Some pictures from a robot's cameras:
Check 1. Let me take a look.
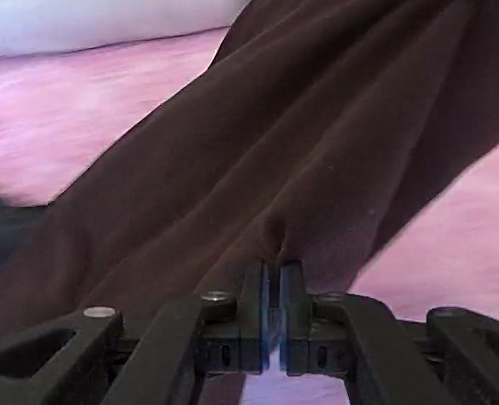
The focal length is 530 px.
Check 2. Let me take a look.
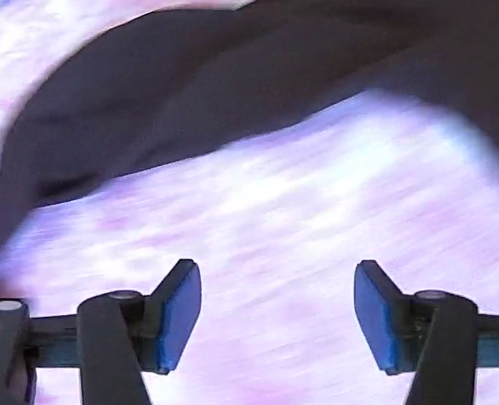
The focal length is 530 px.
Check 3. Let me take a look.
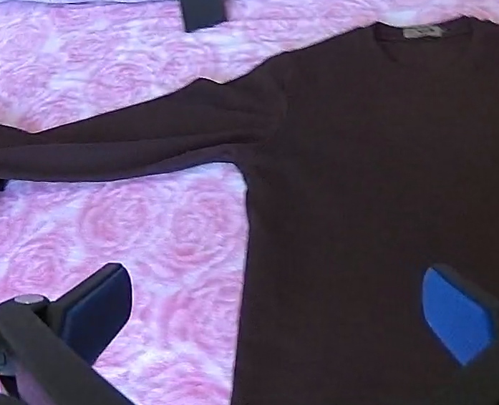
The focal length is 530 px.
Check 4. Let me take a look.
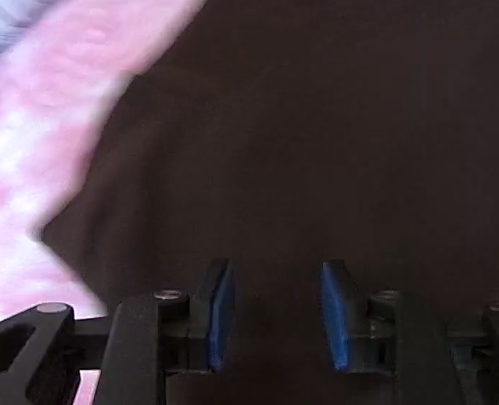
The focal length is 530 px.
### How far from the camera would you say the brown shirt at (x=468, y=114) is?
18.6 centimeters

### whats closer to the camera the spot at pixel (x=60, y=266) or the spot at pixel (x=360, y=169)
the spot at pixel (x=360, y=169)

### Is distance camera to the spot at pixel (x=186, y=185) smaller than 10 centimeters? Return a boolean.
false

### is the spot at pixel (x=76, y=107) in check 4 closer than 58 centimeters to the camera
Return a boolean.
true

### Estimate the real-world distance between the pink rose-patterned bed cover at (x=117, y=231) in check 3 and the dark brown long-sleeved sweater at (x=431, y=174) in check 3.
38.1 centimeters

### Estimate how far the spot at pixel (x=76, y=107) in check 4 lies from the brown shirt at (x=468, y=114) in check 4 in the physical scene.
22.3 centimeters

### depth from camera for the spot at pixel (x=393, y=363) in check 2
10.4 centimeters

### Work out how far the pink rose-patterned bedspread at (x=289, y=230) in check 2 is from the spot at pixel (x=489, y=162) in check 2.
12.3 centimeters

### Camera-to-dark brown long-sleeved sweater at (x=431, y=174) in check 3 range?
60.8 centimeters

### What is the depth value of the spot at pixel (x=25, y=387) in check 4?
7.2 centimeters

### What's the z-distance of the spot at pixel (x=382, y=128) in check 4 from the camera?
20.1 centimeters

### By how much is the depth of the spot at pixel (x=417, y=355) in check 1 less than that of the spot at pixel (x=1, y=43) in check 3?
90.7 centimeters

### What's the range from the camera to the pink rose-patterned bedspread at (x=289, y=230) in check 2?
32.3 centimeters

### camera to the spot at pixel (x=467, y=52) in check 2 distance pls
29.6 centimeters

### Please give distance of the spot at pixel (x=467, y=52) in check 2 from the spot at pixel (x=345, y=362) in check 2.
19.4 centimeters

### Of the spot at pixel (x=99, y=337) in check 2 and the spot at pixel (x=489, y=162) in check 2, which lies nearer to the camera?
the spot at pixel (x=99, y=337) in check 2

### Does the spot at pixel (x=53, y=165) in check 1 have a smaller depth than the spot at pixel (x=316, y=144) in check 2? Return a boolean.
false

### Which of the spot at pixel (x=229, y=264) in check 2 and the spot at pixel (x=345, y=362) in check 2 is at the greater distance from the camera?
the spot at pixel (x=229, y=264) in check 2

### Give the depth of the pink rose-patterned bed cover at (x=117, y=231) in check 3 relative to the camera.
64.6 centimeters

